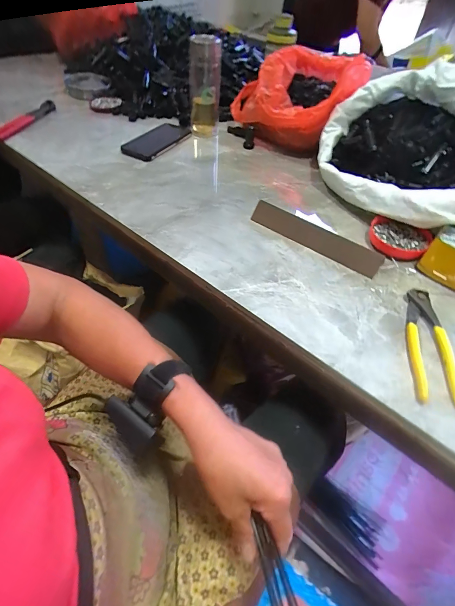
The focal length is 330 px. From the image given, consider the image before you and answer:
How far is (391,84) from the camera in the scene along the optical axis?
1.990ft

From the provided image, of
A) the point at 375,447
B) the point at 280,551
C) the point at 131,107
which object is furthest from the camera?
the point at 375,447

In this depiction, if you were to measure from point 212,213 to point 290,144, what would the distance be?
27.6 centimetres

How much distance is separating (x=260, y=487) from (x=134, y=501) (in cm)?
14.2

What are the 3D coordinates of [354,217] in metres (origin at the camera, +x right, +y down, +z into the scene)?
(0.224, -0.151, 0.585)

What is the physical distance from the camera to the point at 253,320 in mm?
436

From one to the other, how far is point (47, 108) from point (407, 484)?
1.46 metres

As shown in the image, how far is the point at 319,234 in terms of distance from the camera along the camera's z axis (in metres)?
0.51

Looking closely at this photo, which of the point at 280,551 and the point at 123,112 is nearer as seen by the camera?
the point at 280,551

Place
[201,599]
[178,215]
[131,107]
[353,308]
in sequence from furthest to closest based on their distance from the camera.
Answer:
[131,107], [178,215], [353,308], [201,599]

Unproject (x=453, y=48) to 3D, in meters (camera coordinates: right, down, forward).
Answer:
(1.043, -1.176, 1.528)

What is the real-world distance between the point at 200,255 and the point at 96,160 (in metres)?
0.36

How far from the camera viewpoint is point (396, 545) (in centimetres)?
92.1

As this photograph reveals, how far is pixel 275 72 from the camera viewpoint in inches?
27.85

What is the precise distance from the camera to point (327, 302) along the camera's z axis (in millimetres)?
449

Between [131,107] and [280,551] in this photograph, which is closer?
[280,551]

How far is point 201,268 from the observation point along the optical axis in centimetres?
47.8

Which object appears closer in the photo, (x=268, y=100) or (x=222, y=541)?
(x=222, y=541)

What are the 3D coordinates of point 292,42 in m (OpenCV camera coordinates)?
(0.162, -0.651, 0.826)

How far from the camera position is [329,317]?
432 mm

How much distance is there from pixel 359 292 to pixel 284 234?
156mm

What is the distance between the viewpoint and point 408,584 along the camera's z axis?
2.845 feet

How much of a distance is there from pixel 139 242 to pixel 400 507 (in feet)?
3.50
